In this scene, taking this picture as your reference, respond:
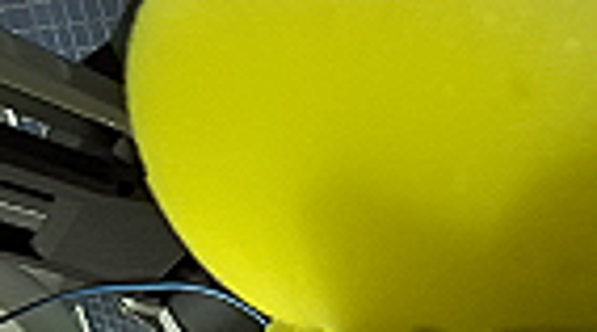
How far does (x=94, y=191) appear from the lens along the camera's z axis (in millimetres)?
205

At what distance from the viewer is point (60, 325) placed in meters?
0.60

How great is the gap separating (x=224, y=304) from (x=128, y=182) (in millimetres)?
124

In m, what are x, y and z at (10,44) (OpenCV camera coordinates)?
(-0.154, -0.065, 0.199)

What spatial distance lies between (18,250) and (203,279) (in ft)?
0.41

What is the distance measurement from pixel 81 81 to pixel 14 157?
2.24 inches

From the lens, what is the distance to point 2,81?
0.657 ft

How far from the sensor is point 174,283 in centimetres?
27.1

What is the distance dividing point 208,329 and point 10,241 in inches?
6.00

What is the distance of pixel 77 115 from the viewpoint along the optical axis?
0.22 metres

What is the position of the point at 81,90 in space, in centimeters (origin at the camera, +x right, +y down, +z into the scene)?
(-12.6, -4.4, 21.7)

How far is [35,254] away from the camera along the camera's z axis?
25.6cm

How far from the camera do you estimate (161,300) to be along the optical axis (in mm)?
302

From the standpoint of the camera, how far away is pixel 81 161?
0.21 meters

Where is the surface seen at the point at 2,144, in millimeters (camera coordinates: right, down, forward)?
(-149, -11, 187)

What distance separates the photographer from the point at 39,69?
0.673 ft
